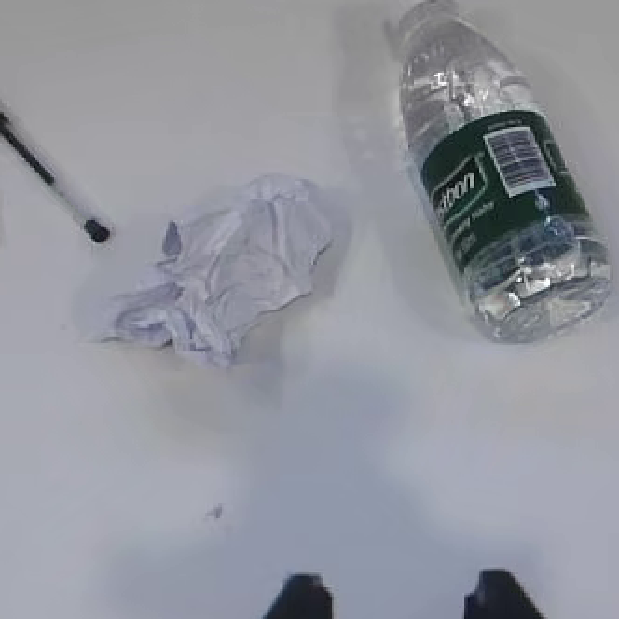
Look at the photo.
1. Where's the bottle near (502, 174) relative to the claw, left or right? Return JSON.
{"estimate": "right"}
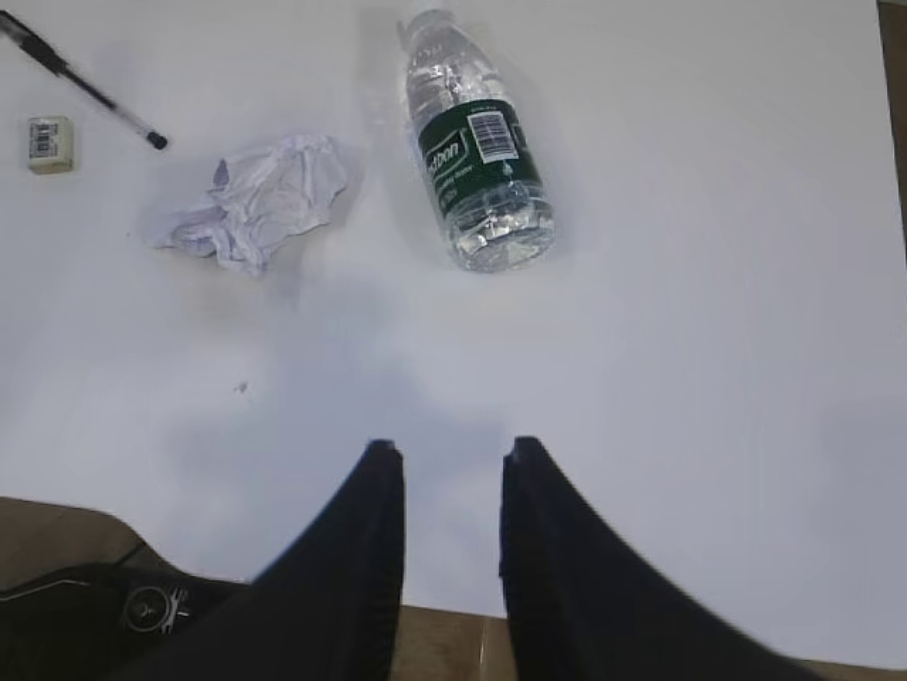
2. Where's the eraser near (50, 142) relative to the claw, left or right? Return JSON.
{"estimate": "left"}
